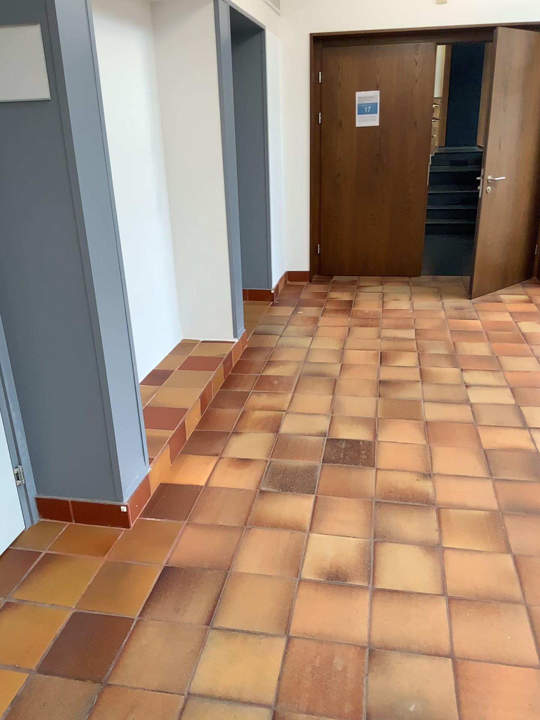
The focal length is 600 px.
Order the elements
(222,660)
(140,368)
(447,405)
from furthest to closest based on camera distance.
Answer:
(140,368), (447,405), (222,660)

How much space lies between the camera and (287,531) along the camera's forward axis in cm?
234

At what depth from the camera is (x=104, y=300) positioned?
2180mm

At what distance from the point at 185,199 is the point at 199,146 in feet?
1.10

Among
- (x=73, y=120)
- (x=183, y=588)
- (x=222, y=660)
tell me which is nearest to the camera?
(x=222, y=660)

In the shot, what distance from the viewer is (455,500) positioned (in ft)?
8.18

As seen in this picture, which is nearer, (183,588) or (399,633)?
(399,633)

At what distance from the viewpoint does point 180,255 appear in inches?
153

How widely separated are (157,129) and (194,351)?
139 centimetres

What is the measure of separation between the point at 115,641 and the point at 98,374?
896 millimetres

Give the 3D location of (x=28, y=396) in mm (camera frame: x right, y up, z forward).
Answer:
(-922, -170, 2295)

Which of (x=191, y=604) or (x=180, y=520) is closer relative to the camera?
(x=191, y=604)

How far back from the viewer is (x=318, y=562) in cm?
217

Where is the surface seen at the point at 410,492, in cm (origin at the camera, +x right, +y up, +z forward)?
(61, -60, 256)

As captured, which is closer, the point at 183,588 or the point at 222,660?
the point at 222,660

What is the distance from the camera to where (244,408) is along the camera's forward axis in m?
3.38

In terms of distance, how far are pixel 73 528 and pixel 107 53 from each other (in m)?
2.24

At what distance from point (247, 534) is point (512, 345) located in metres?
2.63

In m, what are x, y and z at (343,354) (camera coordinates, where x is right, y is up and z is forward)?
(0.51, -0.02, 4.08)

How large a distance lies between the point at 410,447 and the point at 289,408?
2.43 ft

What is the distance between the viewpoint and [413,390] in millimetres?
3510

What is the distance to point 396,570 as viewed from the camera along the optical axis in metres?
2.12

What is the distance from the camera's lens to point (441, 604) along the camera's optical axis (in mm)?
1964
